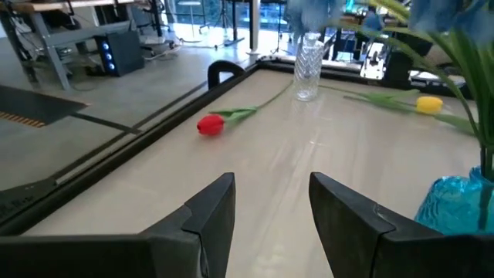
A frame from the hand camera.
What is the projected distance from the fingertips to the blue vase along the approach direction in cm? 8 cm.
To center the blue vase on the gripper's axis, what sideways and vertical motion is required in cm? 16 cm right and 7 cm down.
